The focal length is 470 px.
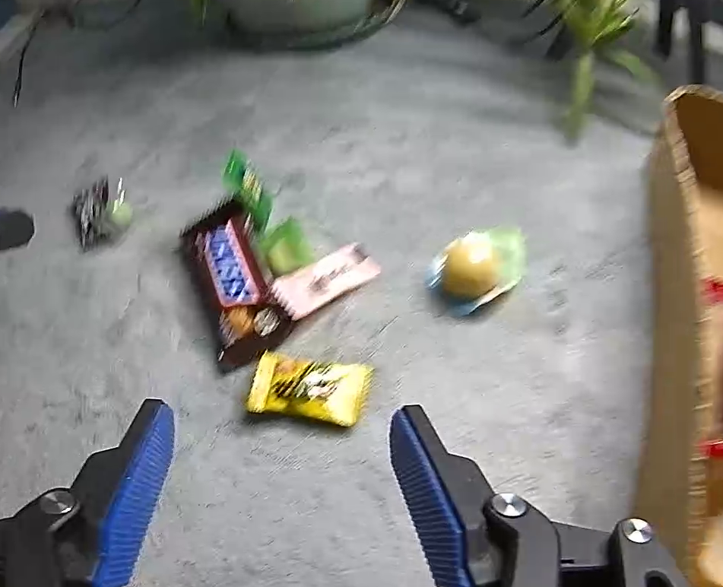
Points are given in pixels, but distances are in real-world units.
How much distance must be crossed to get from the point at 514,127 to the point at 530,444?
0.191 meters

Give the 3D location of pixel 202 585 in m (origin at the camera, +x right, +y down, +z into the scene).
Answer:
(-0.060, 0.122, 0.158)

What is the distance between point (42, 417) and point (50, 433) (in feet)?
0.037

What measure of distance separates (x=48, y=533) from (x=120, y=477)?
0.85 inches

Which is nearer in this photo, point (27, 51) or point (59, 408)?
point (59, 408)

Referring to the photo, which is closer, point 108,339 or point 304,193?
point 108,339

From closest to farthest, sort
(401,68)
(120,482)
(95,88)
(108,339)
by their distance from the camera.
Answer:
(120,482), (108,339), (401,68), (95,88)

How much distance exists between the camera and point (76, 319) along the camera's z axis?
0.228 metres

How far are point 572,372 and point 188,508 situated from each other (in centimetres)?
17.9

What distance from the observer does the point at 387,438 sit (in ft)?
0.617

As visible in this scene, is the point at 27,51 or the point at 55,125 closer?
the point at 55,125

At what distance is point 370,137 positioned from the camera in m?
0.277

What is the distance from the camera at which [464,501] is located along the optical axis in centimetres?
8.1

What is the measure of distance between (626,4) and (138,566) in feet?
1.334

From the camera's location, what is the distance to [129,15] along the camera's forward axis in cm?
44.2

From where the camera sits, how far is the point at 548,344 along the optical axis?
0.202 m

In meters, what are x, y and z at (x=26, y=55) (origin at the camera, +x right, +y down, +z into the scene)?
(-0.438, -0.333, 0.451)

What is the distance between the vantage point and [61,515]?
6.1 cm

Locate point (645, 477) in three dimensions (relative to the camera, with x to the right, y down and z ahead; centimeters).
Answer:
(12.1, 7.4, 15.7)

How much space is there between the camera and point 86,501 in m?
0.068

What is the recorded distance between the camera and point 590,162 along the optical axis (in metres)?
0.255

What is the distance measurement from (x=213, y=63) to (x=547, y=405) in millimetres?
350

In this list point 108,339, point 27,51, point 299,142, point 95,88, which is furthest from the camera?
point 27,51
